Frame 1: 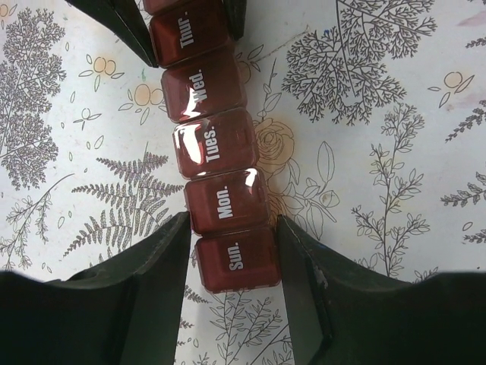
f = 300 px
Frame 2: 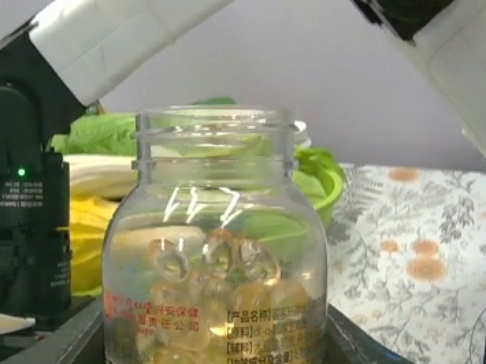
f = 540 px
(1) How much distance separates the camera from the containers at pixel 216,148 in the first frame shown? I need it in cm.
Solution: 13.9 centimetres
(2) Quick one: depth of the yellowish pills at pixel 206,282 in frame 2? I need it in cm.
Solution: 9.8 centimetres
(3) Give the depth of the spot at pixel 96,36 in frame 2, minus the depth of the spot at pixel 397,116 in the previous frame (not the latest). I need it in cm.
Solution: 17.0 centimetres
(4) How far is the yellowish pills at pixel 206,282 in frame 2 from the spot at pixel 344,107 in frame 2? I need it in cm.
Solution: 75.0 centimetres
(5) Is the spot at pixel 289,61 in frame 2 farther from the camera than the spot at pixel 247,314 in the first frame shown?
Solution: yes
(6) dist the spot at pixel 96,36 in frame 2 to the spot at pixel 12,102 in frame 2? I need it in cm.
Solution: 6.1 centimetres
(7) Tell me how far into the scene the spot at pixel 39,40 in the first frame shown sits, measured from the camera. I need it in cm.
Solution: 19.5 centimetres
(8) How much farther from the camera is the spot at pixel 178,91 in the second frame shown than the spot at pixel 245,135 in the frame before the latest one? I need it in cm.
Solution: 77.9 centimetres
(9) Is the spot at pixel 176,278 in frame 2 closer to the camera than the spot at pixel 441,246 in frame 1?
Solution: yes
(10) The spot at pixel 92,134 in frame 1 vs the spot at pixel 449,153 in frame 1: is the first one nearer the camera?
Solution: no
